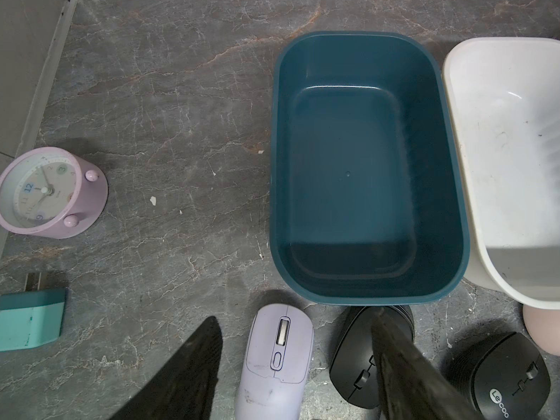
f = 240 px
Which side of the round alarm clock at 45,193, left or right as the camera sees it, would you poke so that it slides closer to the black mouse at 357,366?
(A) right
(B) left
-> B
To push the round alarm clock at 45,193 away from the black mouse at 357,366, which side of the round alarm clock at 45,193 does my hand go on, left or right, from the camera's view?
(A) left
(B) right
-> B
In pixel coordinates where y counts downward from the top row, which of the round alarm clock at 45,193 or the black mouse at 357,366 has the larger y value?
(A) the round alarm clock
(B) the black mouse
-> B
